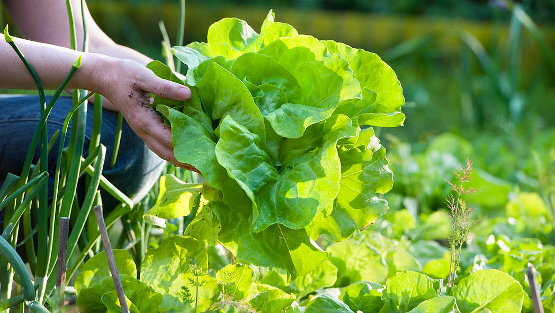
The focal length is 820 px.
straight-line distance the feathery dill plant at column 459, row 216 to the wooden stake at column 61, row 257	0.61 meters
gripper opening for the feathery dill plant at column 459, row 216	0.04 meters
the wooden stake at column 61, row 257 physical width	0.01 meters
